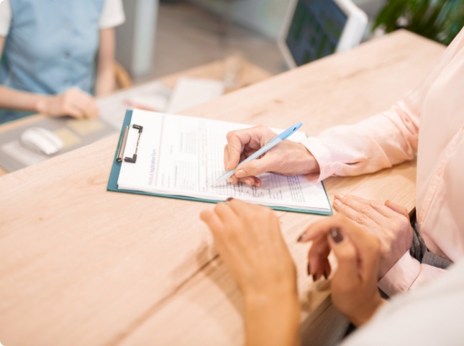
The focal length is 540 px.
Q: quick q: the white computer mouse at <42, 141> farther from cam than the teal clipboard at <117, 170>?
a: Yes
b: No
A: a: Yes
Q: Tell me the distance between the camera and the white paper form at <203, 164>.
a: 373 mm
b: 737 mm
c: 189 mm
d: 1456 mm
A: b: 737 mm
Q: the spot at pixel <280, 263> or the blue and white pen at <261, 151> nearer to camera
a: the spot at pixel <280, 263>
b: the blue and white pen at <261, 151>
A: a: the spot at pixel <280, 263>
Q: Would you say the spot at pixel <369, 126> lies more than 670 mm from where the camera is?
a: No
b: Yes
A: b: Yes
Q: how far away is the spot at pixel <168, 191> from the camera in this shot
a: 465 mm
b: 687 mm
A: b: 687 mm
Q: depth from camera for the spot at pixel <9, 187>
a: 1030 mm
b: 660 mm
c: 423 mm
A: b: 660 mm
